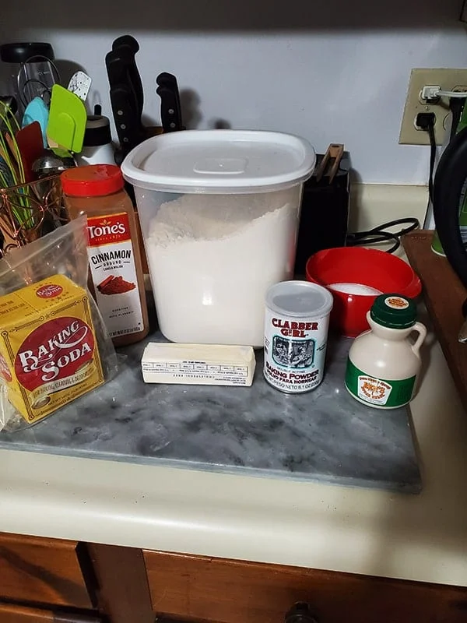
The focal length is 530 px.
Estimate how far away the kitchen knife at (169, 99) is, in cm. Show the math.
Edge pixels: (164, 72), (174, 132)
Physical span across the line of sight ≈ 8.8 cm
Apparent span = √((174 − 164)² + (132 − 72)²) = 61 px
Distance = focal length × physical span ÷ apparent span = 530 × 8.8 ÷ 61 = 76.5 cm
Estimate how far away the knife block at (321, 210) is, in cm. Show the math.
Edge pixels: (317, 154), (303, 276)
Physical span across the line of sight ≈ 18.4 cm
Apparent span = √((317 − 303)² + (276 − 154)²) = 123 px
Distance = focal length × physical span ÷ apparent span = 530 × 18.4 ÷ 123 = 79.3 cm
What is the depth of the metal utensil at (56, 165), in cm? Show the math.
Edge pixels: (32, 167), (74, 158)
Physical span across the line of sight ≈ 5.7 cm
Apparent span = √((74 − 32)² + (167 − 158)²) = 43 px
Distance = focal length × physical span ÷ apparent span = 530 × 5.7 ÷ 43 = 70.3 cm
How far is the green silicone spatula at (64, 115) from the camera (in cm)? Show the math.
Edge pixels: (67, 89), (59, 151)
Physical span across the line of sight ≈ 8.0 cm
Apparent span = √((67 − 59)² + (151 − 89)²) = 63 px
Distance = focal length × physical span ÷ apparent span = 530 × 8.0 ÷ 63 = 67.3 cm
